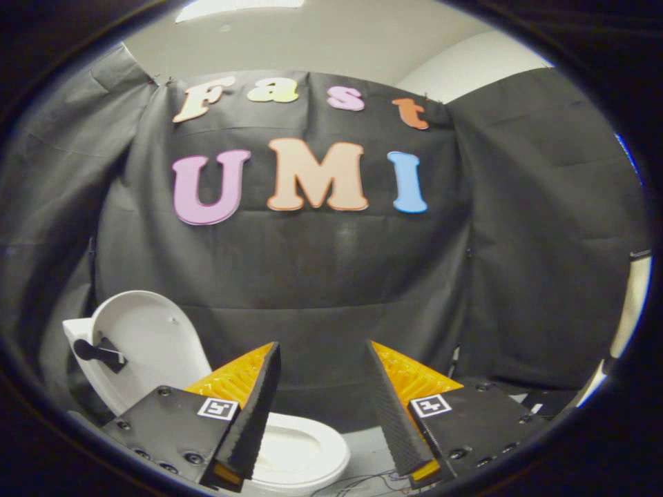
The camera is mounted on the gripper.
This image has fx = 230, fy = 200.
true distance the black cloth wall at pixel (320, 277) to point (499, 227) (centimetres):
79.8
point (246, 101) distance from point (178, 298) (centimetres):
95.0
distance camera to point (505, 177) (centimetres):
73.9
the black cloth wall at pixel (320, 277) observed depth (centimetres):
74.9
depth reading for point (385, 183) (centimetres):
80.8
larger camera distance point (178, 298) or point (465, 187):
point (465, 187)
